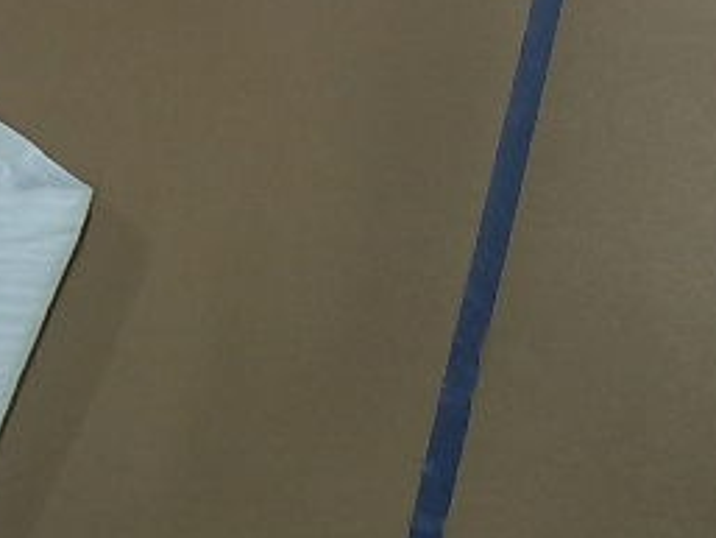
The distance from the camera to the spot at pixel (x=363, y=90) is 42 cm.
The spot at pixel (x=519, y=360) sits 38 cm from the camera.
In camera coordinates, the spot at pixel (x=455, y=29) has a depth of 42 cm.
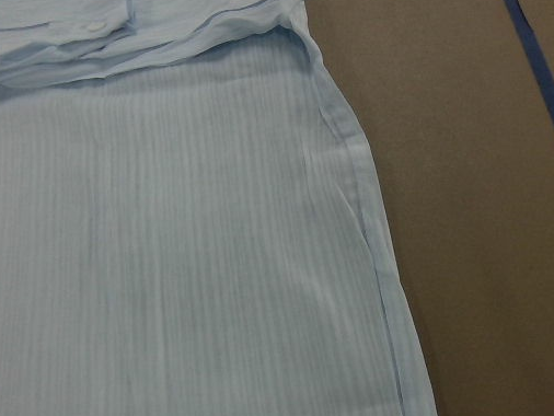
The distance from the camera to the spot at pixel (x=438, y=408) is 23 cm.
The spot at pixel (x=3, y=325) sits 29 cm from the camera.
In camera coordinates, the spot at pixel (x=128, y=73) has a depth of 35 cm.
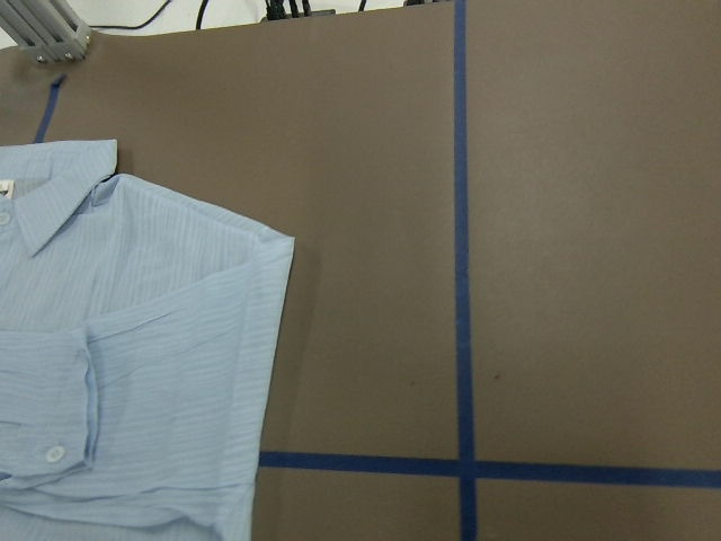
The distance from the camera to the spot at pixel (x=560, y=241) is 37 cm.
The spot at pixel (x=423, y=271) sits 38 cm from the camera.
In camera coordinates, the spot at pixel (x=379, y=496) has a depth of 32 cm.
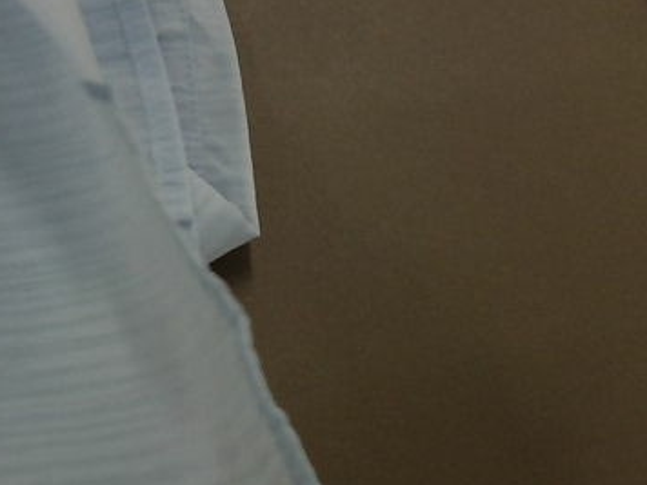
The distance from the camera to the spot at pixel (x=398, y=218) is 25 cm.
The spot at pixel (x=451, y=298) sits 24 cm from the camera.
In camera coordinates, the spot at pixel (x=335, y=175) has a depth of 25 cm.
